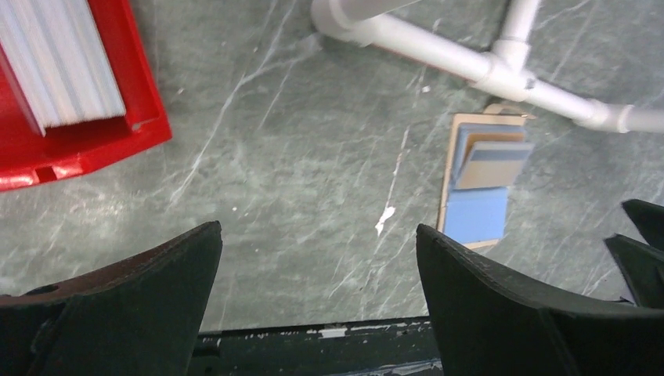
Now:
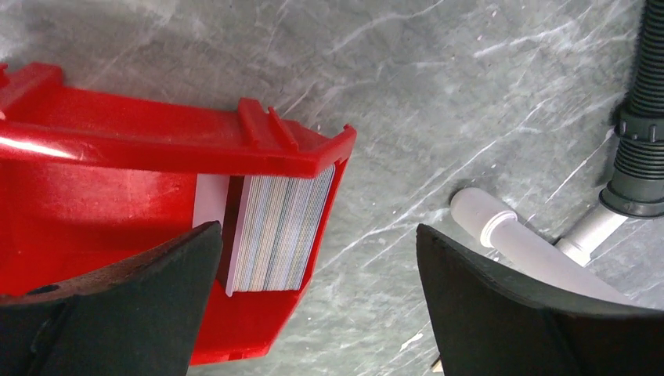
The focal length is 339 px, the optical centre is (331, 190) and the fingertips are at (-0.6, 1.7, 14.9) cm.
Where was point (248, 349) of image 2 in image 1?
[60, 163]
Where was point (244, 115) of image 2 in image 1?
out of view
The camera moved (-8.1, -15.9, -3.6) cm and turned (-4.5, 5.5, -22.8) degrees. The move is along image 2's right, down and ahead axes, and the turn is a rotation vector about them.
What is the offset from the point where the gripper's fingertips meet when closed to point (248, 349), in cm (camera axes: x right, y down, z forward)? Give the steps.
Same point in image 1: (60, 163)
Lens distortion: small
Corrected for the turn = (60, 163) rotated by (4.5, -5.5, 22.8) degrees = (37, 12)
Disparity in y = 12 - 349 = -337 px
Pixels from centre = 12 - 190 = -178 px
Depth = (focal length * move down - pixels from centre * move ahead) / disparity = (339 * (-15.9) - (-178) * (-3.6)) / (-337) = (-5390.1 - 640.8) / (-337) = -6030.9 / (-337) = 17.9 cm
Right of the camera = (x - centre x) * depth / focal length = (248 - 331) * 17.9 / 339 = -4.4 cm
Down from the camera = (y - centre y) * depth / focal length = (349 - 190) * 17.9 / 339 = 8.4 cm
Offset = (right, down, depth) - fingertips = (-4.4, 8.4, 17.9) - (-0.6, 1.7, 14.9) = (-3.8, 6.7, 3.0) cm
Is that point where the fingertips would close? no
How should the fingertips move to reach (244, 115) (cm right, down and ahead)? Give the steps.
Same point in image 1: out of view, so can't triangulate
Depth by eye ~ 16.5 cm
Right of the camera = (x - centre x) * depth / focal length = (244 - 331) * 16.5 / 339 = -4.2 cm
Down from the camera = (y - centre y) * depth / focal length = (115 - 190) * 16.5 / 339 = -3.7 cm
Offset = (right, down, depth) - fingertips = (-4.2, -3.7, 16.5) - (-0.6, 1.7, 14.9) = (-3.6, -5.4, 1.6) cm
Is that point where the fingertips would close? no
